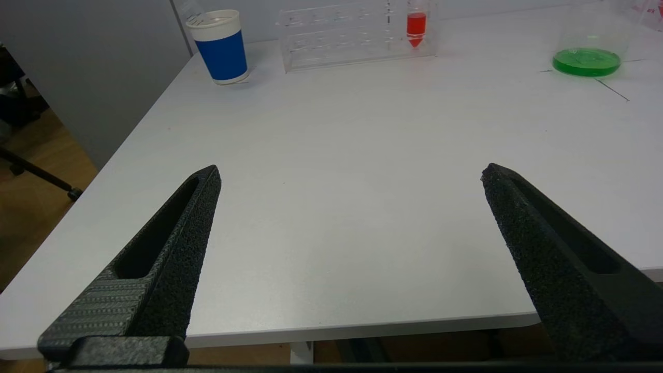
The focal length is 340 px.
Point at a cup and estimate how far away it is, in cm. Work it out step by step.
Pixel: (217, 32)
Opposite edges: (199, 50), (243, 44)
Size in pixels = √((243 − 199)² + (50 − 44)²) = 44 px
True size ≈ 6.6 cm
Distance from the camera = focal length × true size / size in pixels = 340 × 6.6 / 44 = 51.0 cm
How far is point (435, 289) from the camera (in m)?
0.227
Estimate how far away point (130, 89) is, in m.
0.824
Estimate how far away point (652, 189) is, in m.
0.270
